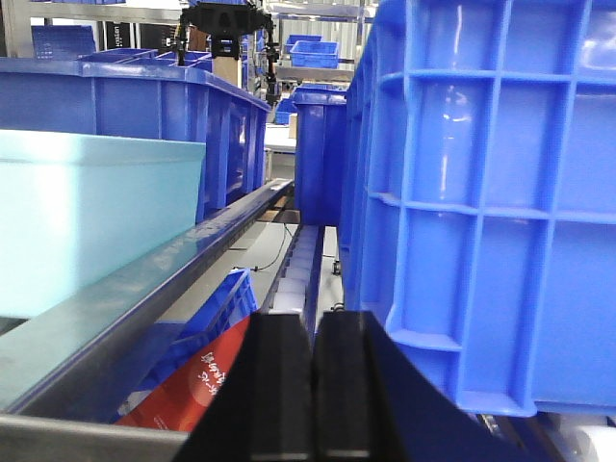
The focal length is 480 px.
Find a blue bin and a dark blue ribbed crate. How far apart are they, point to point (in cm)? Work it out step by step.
Blue bin: at (321, 108), depth ≈ 62.2 cm
Dark blue ribbed crate: at (73, 96), depth ≈ 49.1 cm
Offset in the image plane ≈ 25.8 cm
Depth offset = 62.2 - 49.1 = 13.1 cm
Straight-line distance = √(offset in the image plane² + depth offset²) = √(25.8² + 13.1²) = 28.9 cm
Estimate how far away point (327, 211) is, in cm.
67.4
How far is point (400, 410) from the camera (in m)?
0.074
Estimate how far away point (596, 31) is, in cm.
17.9
